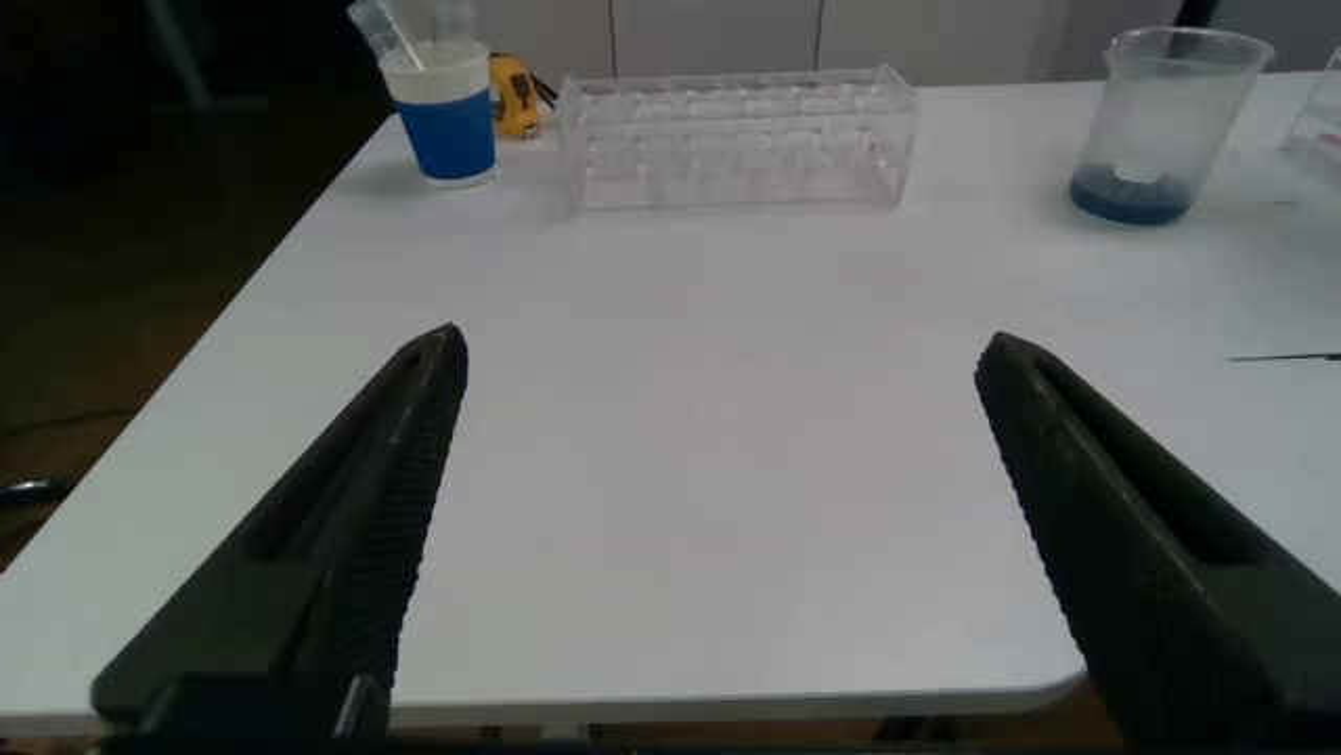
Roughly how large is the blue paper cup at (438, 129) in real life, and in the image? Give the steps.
True span ≈ 10.1 cm
Endpoints: (432, 43), (443, 188)
Span in pixels = √((443 - 432)² + (188 - 43)²) = 145 px
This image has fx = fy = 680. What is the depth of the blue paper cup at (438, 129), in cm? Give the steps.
Depth = focal length · true span / span in pixels = 680 · 10.1 / 145 = 47.4 cm
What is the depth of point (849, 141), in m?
0.459
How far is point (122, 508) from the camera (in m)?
0.293
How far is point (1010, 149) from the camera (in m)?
0.540
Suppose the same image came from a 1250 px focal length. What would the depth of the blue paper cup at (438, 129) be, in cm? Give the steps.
Depth = focal length · true span / span in pixels = 1250 · 10.1 / 145 = 87.1 cm
